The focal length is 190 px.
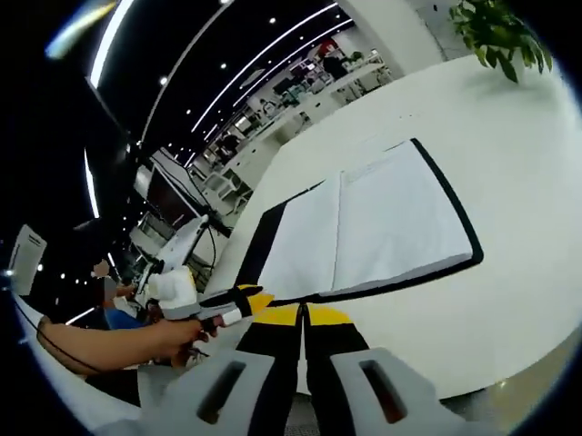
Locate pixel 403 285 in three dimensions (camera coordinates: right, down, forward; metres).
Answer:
(0.124, 0.075, 0.196)

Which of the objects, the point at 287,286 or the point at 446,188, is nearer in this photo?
the point at 446,188

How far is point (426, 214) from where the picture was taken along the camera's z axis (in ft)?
0.707

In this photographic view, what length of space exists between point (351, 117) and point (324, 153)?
267mm

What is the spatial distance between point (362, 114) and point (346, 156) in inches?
12.55

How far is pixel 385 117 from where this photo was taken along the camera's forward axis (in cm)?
51.3

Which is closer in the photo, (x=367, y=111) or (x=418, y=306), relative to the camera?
(x=418, y=306)

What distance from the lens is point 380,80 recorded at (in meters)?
3.458

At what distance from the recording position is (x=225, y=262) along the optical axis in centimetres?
57.0

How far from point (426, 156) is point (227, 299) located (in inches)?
17.55

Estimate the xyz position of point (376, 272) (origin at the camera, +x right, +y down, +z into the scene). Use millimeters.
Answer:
(96, 62, 219)

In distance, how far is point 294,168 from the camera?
28.31 inches

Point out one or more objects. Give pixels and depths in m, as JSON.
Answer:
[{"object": "folder", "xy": [392, 227], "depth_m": 0.245}]

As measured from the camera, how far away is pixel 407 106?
1.517ft

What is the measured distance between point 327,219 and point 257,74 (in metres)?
6.670

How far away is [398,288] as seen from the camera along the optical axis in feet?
0.649

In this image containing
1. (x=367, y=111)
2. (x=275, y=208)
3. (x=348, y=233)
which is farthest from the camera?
(x=367, y=111)

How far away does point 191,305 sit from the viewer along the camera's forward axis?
0.227 m
